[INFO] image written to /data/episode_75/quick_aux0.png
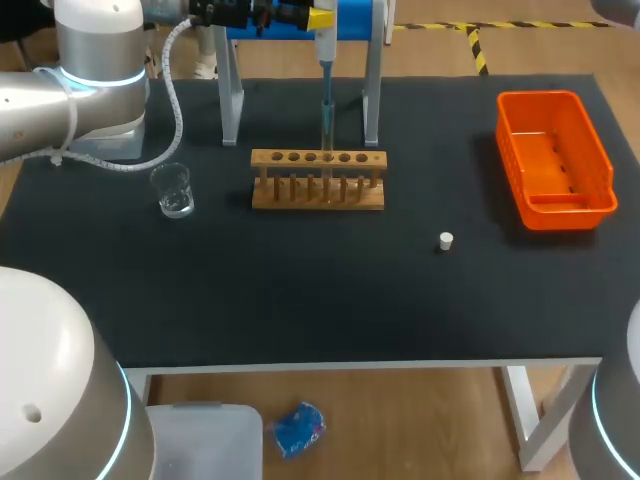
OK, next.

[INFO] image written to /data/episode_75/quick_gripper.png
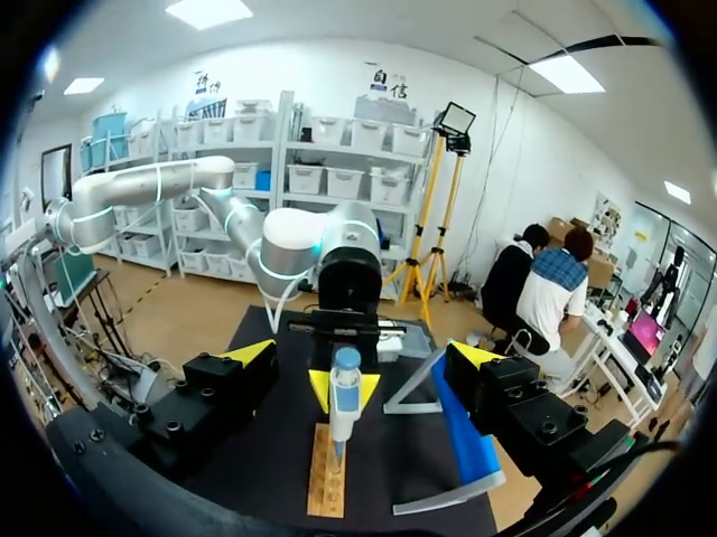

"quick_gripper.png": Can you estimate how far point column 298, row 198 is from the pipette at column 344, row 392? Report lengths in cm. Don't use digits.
one hundred eighty-four centimetres

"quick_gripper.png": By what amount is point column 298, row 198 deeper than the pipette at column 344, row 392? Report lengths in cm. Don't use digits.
one hundred sixty-six centimetres

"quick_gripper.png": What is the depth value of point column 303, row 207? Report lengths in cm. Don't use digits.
two hundred thirty-seven centimetres

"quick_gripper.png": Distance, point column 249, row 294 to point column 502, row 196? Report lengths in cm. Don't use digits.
two hundred ninety-one centimetres

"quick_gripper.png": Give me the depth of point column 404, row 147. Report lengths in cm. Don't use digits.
one hundred sixty-five centimetres

